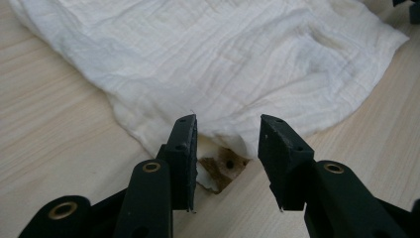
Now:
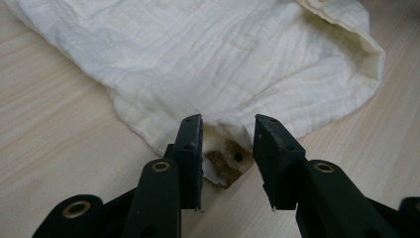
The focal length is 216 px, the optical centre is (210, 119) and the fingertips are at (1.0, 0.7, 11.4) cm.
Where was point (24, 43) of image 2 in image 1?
[28, 48]
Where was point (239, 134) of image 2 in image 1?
[233, 140]
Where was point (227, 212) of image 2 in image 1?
[217, 214]
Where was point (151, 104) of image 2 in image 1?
[148, 110]
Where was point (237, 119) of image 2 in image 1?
[231, 126]
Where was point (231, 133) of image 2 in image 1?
[225, 140]
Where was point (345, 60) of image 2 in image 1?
[330, 76]
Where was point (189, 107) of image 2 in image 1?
[184, 113]
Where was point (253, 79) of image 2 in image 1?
[244, 91]
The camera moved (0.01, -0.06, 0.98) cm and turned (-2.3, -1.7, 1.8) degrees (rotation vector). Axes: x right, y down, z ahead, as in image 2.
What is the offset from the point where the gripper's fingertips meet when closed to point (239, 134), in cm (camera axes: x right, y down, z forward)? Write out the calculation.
Match in image 1: (233, 140)
Lens distortion: small
With the camera's turn undone = (233, 140) rotated by (2.3, 1.7, -1.8) degrees = (240, 131)
Disparity in y = 131 − 134 = -3 px, too small to triangulate
Depth ≈ 11.4 cm
Right of the camera = (x − centre x) × depth / focal length = (239 − 210) × 11.4 / 216 = 1.5 cm
Down from the camera = (y − centre y) × depth / focal length = (134 − 119) × 11.4 / 216 = 0.8 cm
From the fingertips = (right, down, depth) − fingertips = (1.5, 0.8, 11.4) − (1.0, 0.7, 11.4) = (0.5, 0.1, 0.0) cm
Between the fingers? yes
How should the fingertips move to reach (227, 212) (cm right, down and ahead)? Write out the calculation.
Match in image 1: (217, 214)
Lens distortion: small
With the camera's turn undone = (217, 214) rotated by (2.3, 1.7, -1.8) degrees = (226, 204)
Disparity in y = 204 − 212 = -8 px, too small to triangulate
Depth ≈ 12.0 cm
Right of the camera = (x − centre x) × depth / focal length = (227 − 210) × 12.0 / 216 = 0.9 cm
Down from the camera = (y − centre y) × depth / focal length = (212 − 119) × 12.0 / 216 = 5.2 cm
From the fingertips = (right, down, depth) − fingertips = (0.9, 5.2, 12.0) − (1.0, 0.7, 11.4) = (-0.1, 4.5, 0.6) cm
Between the fingers? no
